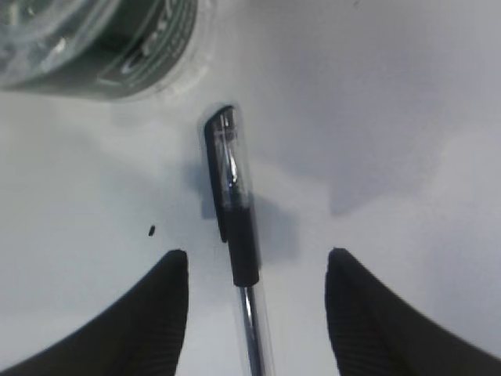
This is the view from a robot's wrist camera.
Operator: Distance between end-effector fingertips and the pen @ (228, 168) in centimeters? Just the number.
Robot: 4.0
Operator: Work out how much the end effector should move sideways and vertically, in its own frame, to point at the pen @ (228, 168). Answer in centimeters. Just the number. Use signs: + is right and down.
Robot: (-1.0, -2.5)
